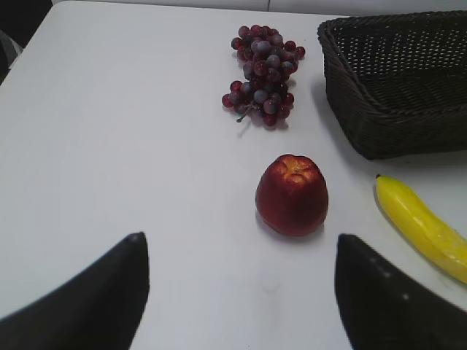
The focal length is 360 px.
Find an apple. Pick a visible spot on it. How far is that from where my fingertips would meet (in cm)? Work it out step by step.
Where the fingertips would meet: at (242, 261), depth ≈ 12.0 cm
Apple: at (292, 195), depth ≈ 33.3 cm
Ahead = object depth - fingertip depth = 33.3 - 12.0 = 21.3 cm
Right of the fingertips ≈ 5.1 cm
Down from the fingertips ≈ -0.4 cm
Distance = √(ahead² + right² + down²) = √(21.3² + 5.1² + (-0.4)²) = 21.9 cm
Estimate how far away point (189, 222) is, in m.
0.384
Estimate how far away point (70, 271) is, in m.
0.341
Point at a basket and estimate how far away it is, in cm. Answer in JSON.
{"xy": [394, 81], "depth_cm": 54.3}
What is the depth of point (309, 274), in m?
0.360
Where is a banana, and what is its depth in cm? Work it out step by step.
Location: (423, 225)
Edge pixels: (410, 243), (436, 215)
Apparent size = √((436 - 410)² + (243 - 215)²) = 38 px
Actual size ≈ 3.8 cm
Distance = focal length × actual size / apparent size = 360 × 3.8 / 38 = 36.0 cm
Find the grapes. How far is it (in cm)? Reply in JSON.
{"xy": [264, 73], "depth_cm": 46.7}
